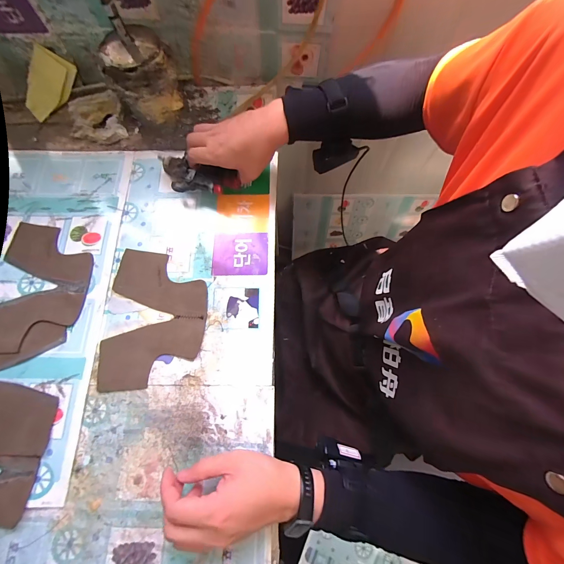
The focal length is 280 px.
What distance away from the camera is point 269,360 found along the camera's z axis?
1.298 feet

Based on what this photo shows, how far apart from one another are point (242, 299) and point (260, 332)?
55mm

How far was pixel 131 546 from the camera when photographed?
0.34 meters

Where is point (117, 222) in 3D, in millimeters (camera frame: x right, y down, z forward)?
(-269, -97, 463)

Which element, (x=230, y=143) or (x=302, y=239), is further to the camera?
(x=302, y=239)

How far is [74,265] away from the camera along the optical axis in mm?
442

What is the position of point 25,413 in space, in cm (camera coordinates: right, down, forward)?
(-34.7, 17.7, 38.1)

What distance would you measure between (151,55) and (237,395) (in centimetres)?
49.2

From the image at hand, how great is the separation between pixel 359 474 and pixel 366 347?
0.16 metres

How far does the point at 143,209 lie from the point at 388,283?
40.3 cm

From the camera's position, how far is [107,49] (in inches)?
15.85

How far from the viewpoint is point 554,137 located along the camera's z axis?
0.596ft

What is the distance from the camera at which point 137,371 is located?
1.295 feet

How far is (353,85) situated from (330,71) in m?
0.21

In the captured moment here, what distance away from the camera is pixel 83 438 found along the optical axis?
37.5 centimetres

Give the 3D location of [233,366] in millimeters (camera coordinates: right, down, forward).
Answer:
(-68, 118, 394)

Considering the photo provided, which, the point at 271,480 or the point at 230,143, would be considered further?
the point at 230,143

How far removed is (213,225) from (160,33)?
0.34m

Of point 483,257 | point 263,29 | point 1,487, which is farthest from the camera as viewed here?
point 263,29

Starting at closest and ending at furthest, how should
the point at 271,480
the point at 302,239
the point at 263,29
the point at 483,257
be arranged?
1. the point at 483,257
2. the point at 271,480
3. the point at 263,29
4. the point at 302,239

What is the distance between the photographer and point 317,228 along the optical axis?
3.339ft

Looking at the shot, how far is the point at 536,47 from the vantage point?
0.635 ft

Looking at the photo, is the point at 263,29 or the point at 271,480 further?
the point at 263,29
